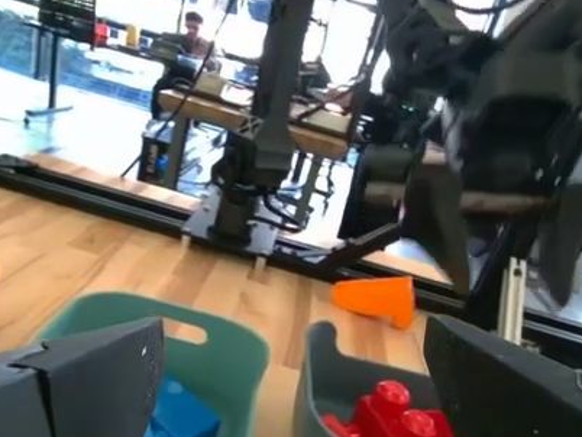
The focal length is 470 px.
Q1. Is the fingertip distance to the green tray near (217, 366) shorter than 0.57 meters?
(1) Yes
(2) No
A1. 1

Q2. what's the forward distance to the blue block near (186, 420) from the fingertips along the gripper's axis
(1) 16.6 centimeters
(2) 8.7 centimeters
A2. 1

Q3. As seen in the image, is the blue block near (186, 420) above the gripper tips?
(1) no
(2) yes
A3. 1

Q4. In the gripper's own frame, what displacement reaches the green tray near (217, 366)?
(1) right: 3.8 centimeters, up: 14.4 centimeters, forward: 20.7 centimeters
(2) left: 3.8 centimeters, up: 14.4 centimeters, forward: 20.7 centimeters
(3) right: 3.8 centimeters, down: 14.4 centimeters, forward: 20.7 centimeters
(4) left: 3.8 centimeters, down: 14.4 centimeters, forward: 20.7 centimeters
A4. 4

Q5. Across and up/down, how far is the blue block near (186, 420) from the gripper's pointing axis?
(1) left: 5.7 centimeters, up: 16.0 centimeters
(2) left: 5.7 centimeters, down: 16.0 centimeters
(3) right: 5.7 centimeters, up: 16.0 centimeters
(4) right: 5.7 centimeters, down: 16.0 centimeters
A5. 2

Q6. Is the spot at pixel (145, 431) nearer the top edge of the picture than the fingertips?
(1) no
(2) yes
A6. 1

